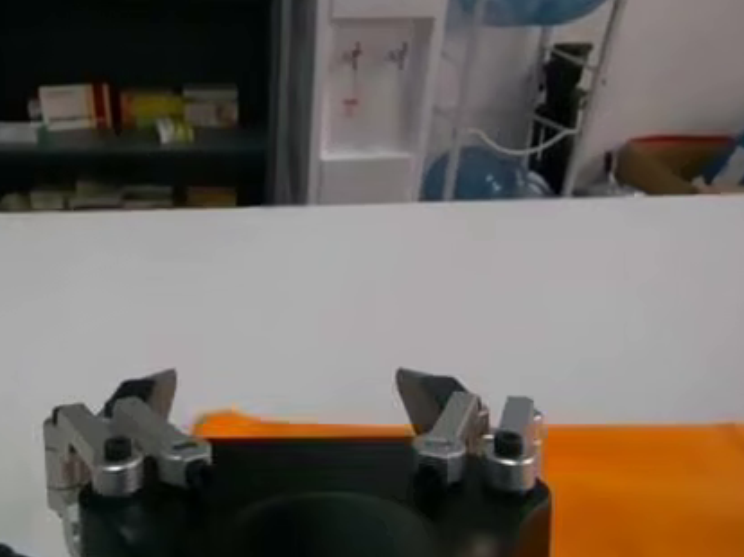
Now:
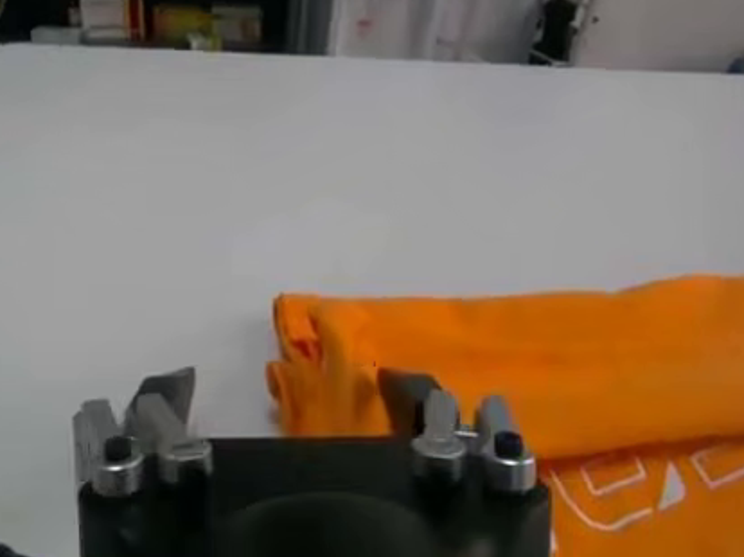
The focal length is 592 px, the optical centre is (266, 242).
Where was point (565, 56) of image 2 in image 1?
[572, 120]
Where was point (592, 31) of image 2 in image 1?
[601, 93]
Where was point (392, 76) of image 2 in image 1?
[381, 237]
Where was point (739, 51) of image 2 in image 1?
out of view
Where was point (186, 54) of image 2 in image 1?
[83, 217]
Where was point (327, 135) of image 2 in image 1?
[275, 389]
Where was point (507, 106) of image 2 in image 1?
[558, 287]
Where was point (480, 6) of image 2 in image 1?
[476, 72]
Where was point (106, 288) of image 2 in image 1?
out of view
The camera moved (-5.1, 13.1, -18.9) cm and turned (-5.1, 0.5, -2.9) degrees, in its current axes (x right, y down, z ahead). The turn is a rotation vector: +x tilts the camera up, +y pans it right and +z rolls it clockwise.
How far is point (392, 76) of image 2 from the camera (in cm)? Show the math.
Match in image 1: (381, 237)
Lens distortion: small
Without the rotation = (381, 237) rotated by (5.1, -0.5, 2.9) degrees = (378, 190)
Disparity in y = 190 - 76 = 114 px
Pixels from centre = 190 - 242 = -52 px
Depth = (focal length * move down - pixels from centre * move ahead) / disparity = (592 * 13.1 - (-52) * (-18.9)) / 114 = (7755.2 - 982.8) / 114 = 6772.4 / 114 = 59.4 cm
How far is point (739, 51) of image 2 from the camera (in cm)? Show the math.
Match in image 1: out of view, so can't triangulate
Estimated depth ≈ 207.4 cm
